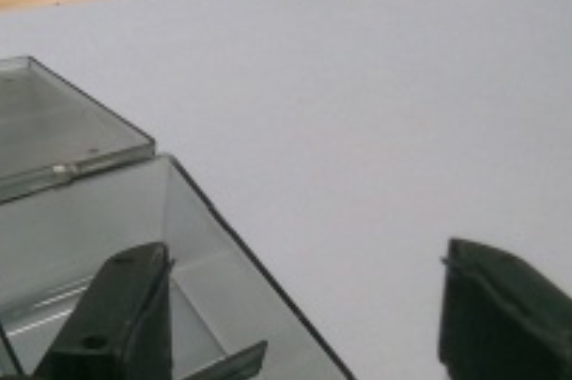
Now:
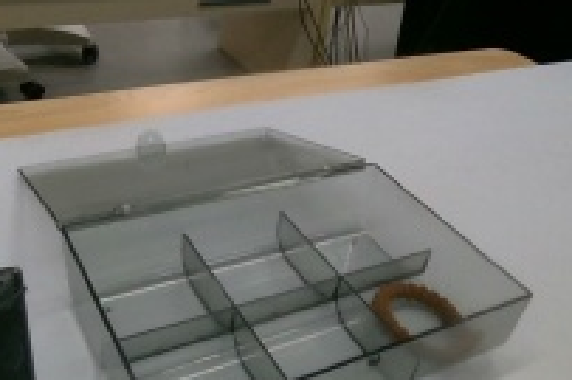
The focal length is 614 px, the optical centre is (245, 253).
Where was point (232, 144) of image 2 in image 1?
out of view
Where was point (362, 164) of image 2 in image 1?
[146, 154]
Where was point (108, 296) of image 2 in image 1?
out of view
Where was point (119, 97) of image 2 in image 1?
out of view
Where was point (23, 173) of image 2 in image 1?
out of view
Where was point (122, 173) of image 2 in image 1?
out of view
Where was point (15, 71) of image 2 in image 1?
out of view
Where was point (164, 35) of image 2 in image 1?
out of view
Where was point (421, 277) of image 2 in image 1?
out of view
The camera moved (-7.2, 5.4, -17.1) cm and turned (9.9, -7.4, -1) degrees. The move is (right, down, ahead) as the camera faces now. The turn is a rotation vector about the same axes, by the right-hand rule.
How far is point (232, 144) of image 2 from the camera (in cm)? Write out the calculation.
In image 1: out of view, so can't triangulate
Depth by eye ≈ 43.6 cm
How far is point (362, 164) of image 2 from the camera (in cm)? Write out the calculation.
In image 1: (146, 154)
Lens distortion: small
Corrected for the turn = (146, 154) rotated by (-9.9, 7.4, 1) degrees = (228, 261)
Parallax in x = 228 − 362 = -134 px
Pixels from centre = 228 − 245 = -17 px
Depth = (focal length × move right − pixels from centre × move ahead) / parallax = (614 × (-7.2) − (-17) × (-17.1)) / (-134) = (-4420.8 − 290.7) / (-134) = -4711.5 / (-134) = 35.2 cm
